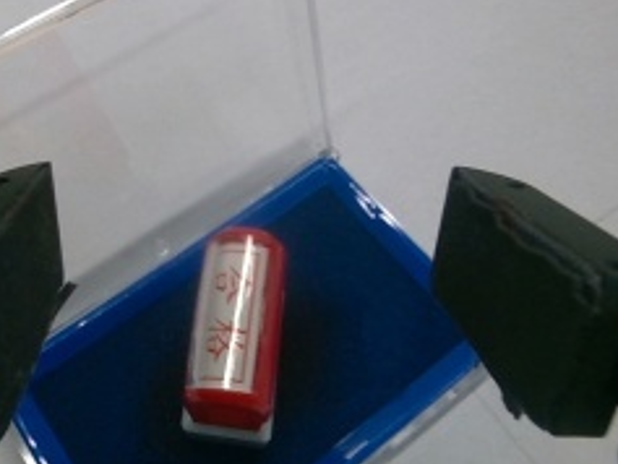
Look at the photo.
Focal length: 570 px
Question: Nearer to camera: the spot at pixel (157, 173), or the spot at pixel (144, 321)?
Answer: The spot at pixel (144, 321)

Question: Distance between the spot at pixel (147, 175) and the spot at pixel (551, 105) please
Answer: 6.3in

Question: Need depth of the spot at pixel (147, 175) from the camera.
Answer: 8.1in

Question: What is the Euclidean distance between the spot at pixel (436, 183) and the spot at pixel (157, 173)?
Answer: 4.1in

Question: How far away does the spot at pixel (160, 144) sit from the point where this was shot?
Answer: 8.4in

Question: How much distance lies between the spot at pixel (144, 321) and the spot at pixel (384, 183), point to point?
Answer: 4.0in

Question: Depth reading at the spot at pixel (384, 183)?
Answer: 8.6in

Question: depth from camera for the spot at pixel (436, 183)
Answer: 8.7in

